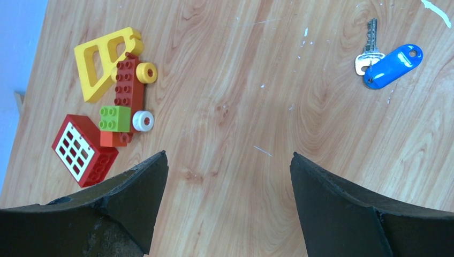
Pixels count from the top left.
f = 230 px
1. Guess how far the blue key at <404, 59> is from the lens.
roughly 7.8 inches
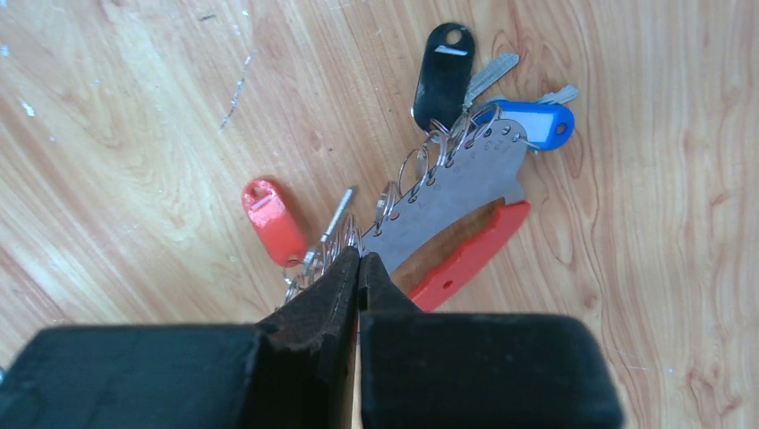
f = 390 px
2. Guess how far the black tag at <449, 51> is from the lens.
roughly 6.7 inches
